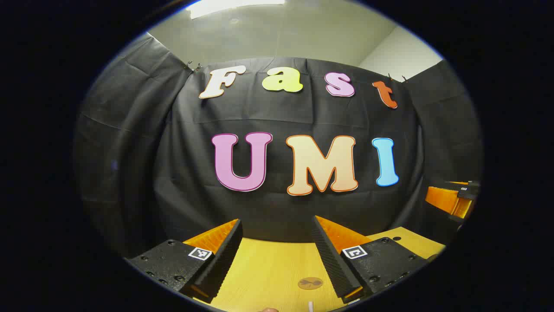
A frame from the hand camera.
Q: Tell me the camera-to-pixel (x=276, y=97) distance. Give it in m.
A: 0.622 metres
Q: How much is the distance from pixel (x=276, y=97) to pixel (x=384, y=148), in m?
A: 0.617 metres
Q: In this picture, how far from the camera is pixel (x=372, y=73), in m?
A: 0.601 metres
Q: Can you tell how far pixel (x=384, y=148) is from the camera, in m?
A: 0.541 metres
